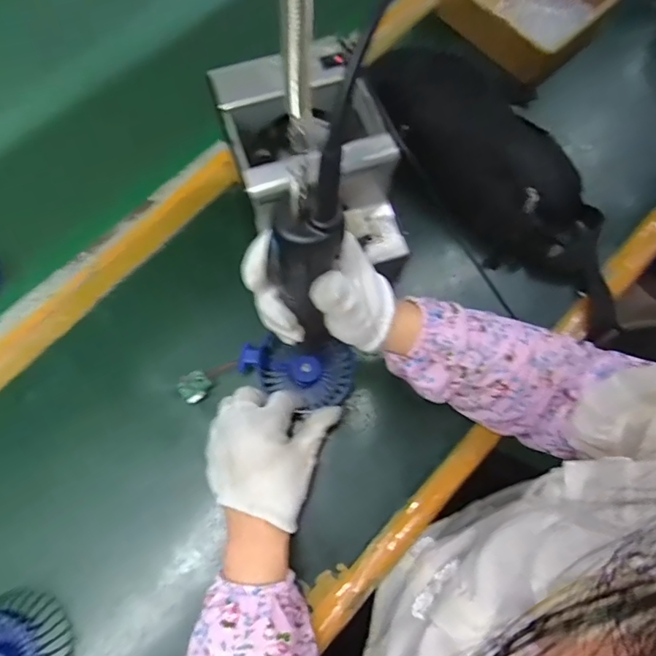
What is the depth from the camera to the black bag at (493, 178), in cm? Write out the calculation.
Opposite edges: (401, 48), (620, 332)
Physical span across the view ≈ 37.1 cm
Span in the image = sqrt((620 - 401)^2 + (332 - 48)^2) = 359 px
Focal length ≈ 480 px
Depth = focal length * physical span / span in the image = 480 * 37.1 / 359 = 49.6 cm
